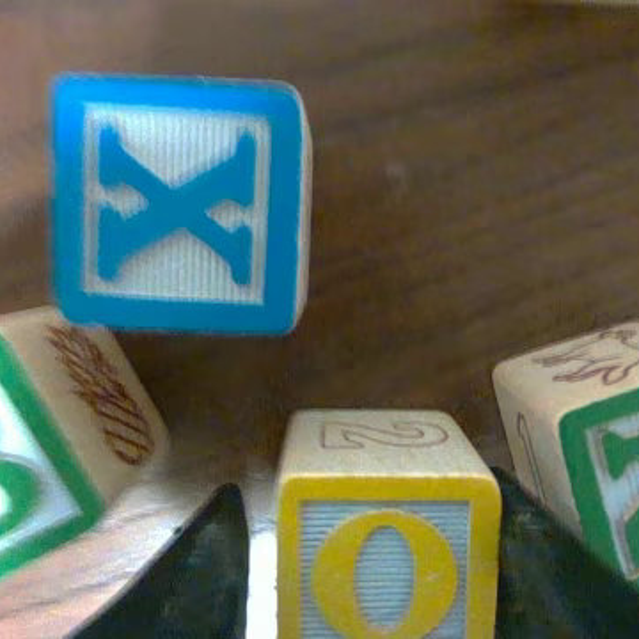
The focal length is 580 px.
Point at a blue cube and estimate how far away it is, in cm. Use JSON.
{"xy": [181, 149], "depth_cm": 6.9}
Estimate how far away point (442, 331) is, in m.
0.104
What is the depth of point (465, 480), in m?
0.076
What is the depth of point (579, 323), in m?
0.105
